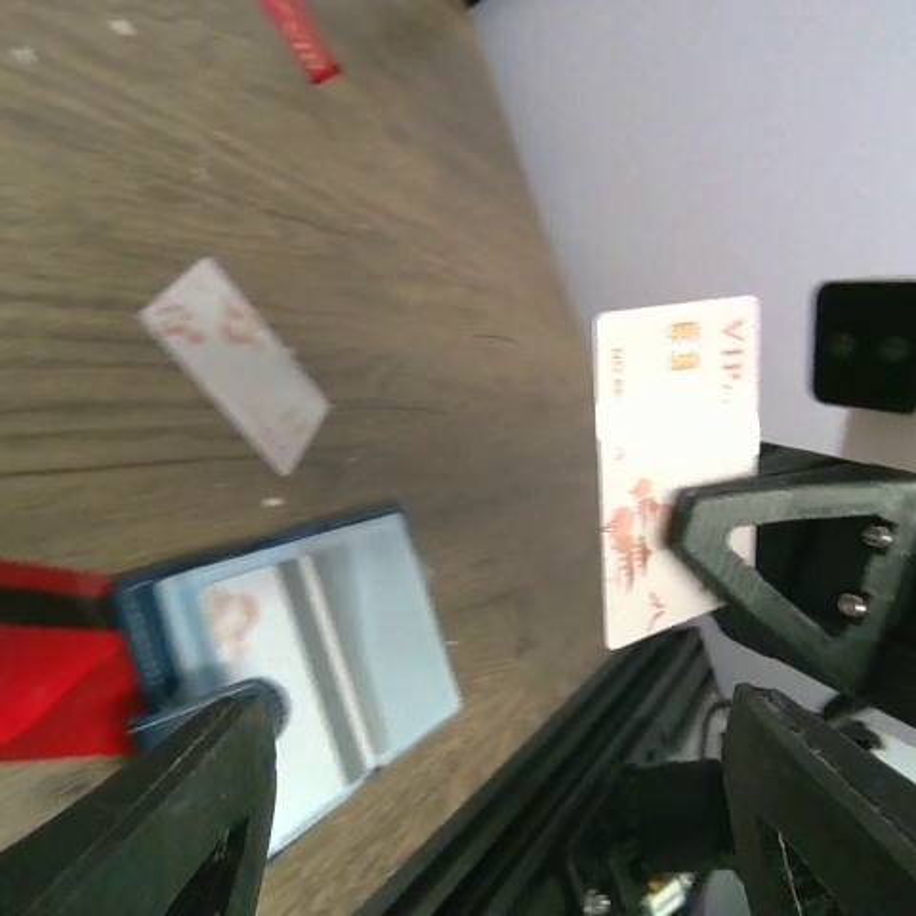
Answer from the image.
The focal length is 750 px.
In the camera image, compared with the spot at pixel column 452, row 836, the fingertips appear higher.
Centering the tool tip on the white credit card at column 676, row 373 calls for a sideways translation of 4.4 centimeters to the right.
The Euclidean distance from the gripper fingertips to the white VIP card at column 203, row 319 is 25.8 centimeters.
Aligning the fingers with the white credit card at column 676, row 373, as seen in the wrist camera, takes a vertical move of 1.4 centimeters up.
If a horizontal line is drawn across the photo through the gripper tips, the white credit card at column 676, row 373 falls above it.
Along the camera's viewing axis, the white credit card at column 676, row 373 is 18.6 centimeters out.
